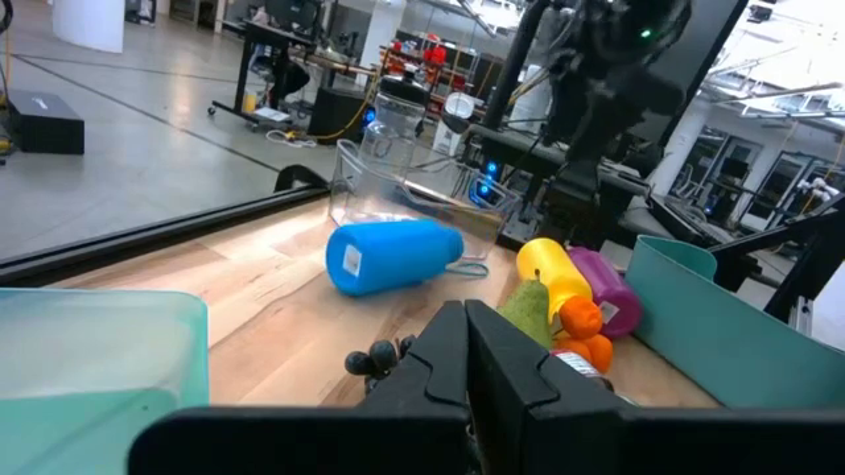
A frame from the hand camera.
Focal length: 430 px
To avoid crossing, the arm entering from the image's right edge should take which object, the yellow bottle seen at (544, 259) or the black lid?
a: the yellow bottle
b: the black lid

a

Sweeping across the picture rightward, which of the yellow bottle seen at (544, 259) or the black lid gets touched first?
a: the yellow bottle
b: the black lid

b

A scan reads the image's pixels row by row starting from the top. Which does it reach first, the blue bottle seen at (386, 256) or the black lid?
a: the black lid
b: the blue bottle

a

